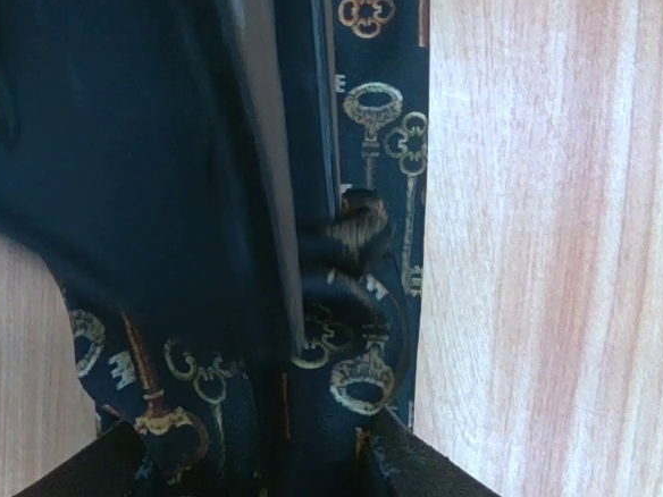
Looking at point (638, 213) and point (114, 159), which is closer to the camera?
point (114, 159)

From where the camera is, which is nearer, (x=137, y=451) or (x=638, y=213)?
(x=137, y=451)

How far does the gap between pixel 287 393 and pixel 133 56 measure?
0.06 metres

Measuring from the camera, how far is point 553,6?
0.16 meters

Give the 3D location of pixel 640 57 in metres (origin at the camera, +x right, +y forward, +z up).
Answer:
(0.063, 0.158, 0.039)

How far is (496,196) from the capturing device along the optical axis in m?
0.16

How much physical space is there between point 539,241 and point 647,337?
31 mm

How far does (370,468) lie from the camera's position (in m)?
0.10

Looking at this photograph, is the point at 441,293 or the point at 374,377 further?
the point at 441,293

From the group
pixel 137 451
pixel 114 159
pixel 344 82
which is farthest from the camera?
pixel 344 82

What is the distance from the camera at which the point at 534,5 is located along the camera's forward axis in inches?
6.18

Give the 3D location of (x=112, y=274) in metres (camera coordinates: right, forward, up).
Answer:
(-0.022, 0.073, -0.003)

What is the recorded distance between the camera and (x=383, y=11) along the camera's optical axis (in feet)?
0.48

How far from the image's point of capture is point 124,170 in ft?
0.21

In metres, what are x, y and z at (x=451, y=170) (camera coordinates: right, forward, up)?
(0.024, 0.157, 0.016)

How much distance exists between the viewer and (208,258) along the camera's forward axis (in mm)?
72

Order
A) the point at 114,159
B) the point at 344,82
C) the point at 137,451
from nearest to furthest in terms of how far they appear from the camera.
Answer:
the point at 114,159, the point at 137,451, the point at 344,82

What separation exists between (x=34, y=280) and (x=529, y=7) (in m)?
0.12

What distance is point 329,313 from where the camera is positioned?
0.11 meters

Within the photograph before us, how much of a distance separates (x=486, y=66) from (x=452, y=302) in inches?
1.93

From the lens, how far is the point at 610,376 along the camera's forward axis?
0.16 metres

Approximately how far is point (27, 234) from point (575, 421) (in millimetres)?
127

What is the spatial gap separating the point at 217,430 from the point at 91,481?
2.5 cm
